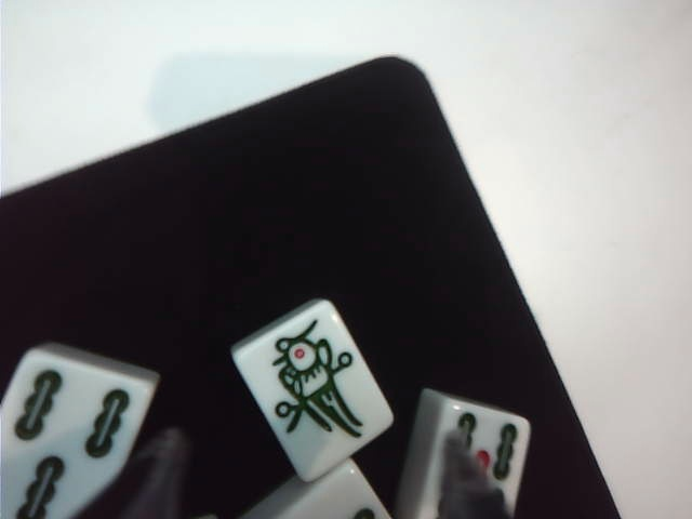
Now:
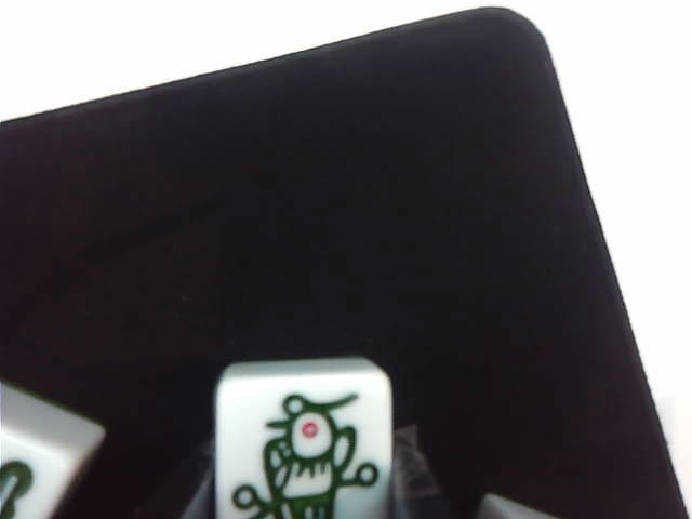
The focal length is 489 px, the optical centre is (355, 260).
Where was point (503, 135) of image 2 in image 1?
[403, 144]
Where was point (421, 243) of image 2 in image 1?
[356, 225]
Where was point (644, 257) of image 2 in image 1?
[510, 216]
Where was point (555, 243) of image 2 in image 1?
[447, 214]
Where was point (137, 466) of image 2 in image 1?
[184, 397]
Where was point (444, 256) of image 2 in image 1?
[374, 232]
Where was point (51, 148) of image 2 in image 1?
[94, 189]
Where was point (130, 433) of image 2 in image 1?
[176, 375]
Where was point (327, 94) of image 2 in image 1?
[278, 130]
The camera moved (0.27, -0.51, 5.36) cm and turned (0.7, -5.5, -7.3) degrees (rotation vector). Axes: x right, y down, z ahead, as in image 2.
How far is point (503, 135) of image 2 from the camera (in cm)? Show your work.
Same point in image 1: (403, 144)
Lens distortion: small
Corrected for the turn = (403, 144) rotated by (-0.7, 5.5, 7.3) degrees = (465, 159)
Parallax in x = 465 - 503 = -38 px
Pixels from centre = 465 - 355 = 110 px
Depth = (focal length * move right - pixels from centre * move ahead) / parallax = (489 * 0.27 - 110 * 5.36) / (-38) = (132.03 - 589.6) / (-38) = -457.57 / (-38) = 12.0 cm
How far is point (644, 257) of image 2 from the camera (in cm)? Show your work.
Same point in image 1: (510, 216)
Lens distortion: small
Corrected for the turn = (510, 216) rotated by (-0.7, 5.5, 7.3) degrees = (567, 244)
Parallax in x = 567 - 644 = -77 px
Pixels from centre = 567 - 355 = 212 px
Depth = (focal length * move right - pixels from centre * move ahead) / parallax = (489 * 0.27 - 212 * 5.36) / (-77) = (132.03 - 1136.32) / (-77) = -1004.29 / (-77) = 13.0 cm
